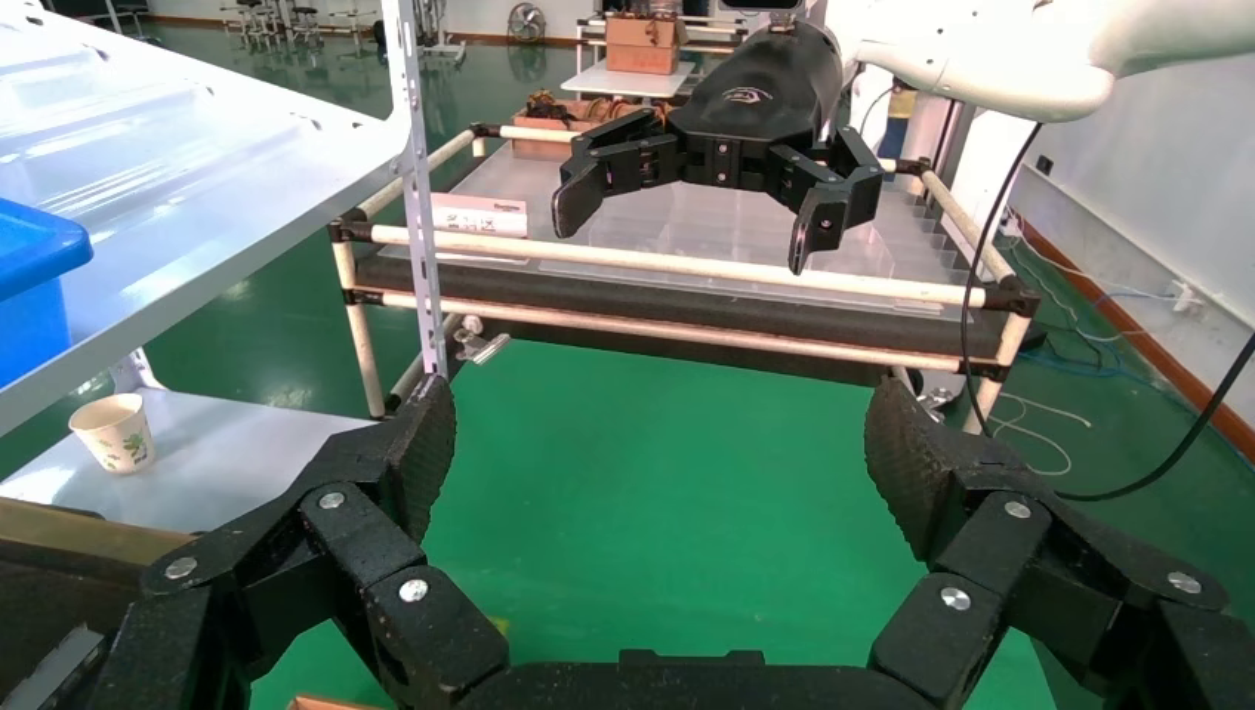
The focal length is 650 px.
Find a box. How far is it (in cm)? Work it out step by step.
Position in the image: (647, 40)
Opposite edges: (608, 43), (679, 47)
Span in pixels = sqrt((679 - 608)^2 + (47 - 43)^2) = 71 px
True span ≈ 33.3 cm
Distance from the camera = focal length * true span / span in pixels = 650 * 33.3 / 71 = 304.9 cm
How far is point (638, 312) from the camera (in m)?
1.024
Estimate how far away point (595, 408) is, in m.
0.745
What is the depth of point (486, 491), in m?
0.629
